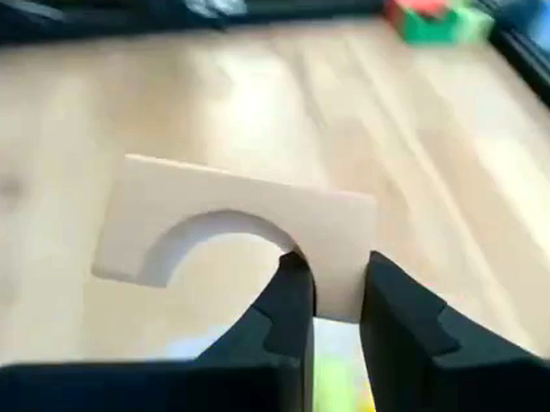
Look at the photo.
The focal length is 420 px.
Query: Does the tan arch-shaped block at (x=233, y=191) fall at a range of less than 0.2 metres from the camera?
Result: yes
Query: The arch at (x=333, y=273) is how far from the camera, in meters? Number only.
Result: 0.10
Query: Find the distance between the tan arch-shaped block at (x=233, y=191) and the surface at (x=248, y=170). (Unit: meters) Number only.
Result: 0.25
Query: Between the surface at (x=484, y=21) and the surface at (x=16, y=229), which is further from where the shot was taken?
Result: surface at (x=484, y=21)
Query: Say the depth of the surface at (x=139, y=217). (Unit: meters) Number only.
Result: 0.10
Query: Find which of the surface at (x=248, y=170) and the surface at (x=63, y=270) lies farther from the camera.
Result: surface at (x=248, y=170)
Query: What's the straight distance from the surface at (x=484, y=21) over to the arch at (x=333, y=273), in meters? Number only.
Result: 0.48
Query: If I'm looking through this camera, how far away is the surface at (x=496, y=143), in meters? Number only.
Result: 0.37
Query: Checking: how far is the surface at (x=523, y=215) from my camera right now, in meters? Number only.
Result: 0.33
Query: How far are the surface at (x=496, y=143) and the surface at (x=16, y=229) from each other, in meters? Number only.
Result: 0.40
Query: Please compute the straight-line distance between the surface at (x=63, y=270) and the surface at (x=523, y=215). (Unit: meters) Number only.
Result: 0.35
